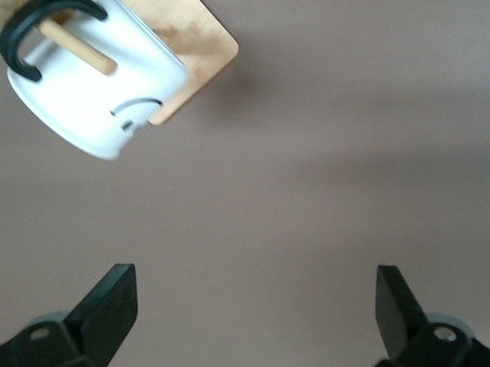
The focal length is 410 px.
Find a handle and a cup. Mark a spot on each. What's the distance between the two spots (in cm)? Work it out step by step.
Handle: at (42, 5), depth ≈ 22.5 cm
Cup: at (93, 108), depth ≈ 26.0 cm
Difference in the image plane ≈ 5.7 cm
Depth difference = 26.0 − 22.5 = 3.5 cm
Distance = √(difference in the image plane² + depth difference²) = √(5.7² + 3.5²) = 6.7 cm
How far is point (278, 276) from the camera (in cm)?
58.7
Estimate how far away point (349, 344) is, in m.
0.599
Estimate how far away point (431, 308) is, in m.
0.589
